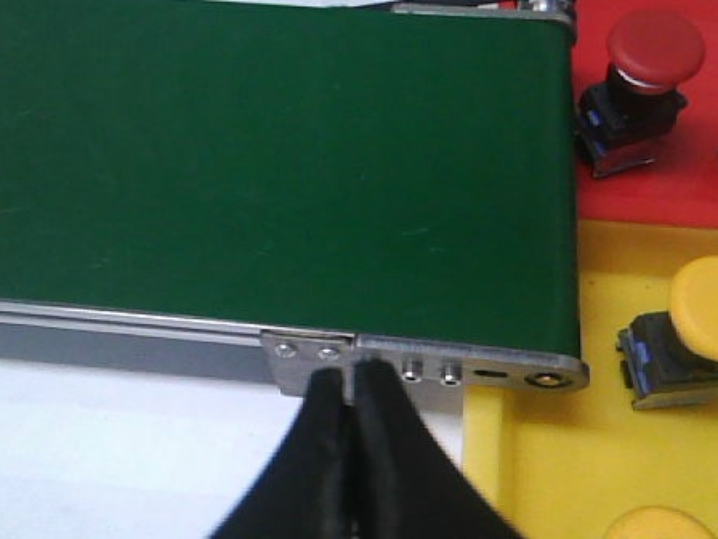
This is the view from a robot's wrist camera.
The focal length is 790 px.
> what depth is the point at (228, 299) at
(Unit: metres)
approximately 0.284 metres
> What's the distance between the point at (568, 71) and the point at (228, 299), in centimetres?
approximately 17.0 centimetres
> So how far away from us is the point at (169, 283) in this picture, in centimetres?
approximately 28.8 centimetres
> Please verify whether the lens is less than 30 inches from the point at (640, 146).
yes
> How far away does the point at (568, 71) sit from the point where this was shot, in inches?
approximately 12.9 inches
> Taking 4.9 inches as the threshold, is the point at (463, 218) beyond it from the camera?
yes
